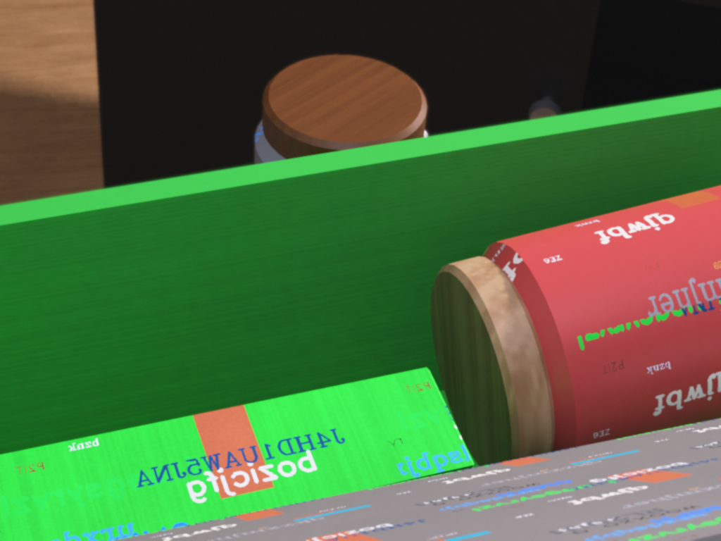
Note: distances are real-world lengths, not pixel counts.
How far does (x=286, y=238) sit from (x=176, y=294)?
0.042 metres

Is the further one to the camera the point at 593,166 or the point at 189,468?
the point at 593,166

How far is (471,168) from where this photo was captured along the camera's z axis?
56.1cm

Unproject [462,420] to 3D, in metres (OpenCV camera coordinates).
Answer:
(0.035, 0.052, 0.561)

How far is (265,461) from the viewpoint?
46.9cm

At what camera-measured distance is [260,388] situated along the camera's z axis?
596 millimetres

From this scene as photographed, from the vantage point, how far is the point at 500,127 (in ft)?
1.855

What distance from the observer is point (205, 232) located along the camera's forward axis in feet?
1.770

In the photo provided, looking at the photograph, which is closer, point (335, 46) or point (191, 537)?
point (191, 537)

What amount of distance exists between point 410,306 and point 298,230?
6.4 centimetres

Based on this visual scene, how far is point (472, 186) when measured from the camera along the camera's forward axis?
0.567 metres

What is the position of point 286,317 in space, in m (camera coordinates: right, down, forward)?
(-0.026, 0.017, 0.577)

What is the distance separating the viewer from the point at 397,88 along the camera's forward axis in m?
0.600

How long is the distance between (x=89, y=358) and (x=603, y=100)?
1085mm

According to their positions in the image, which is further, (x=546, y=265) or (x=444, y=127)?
(x=444, y=127)

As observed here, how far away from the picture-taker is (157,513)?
0.453 m

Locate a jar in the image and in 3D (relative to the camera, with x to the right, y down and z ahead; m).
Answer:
[584,330], at (0.070, 0.019, 0.507)

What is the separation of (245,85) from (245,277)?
34.99 inches
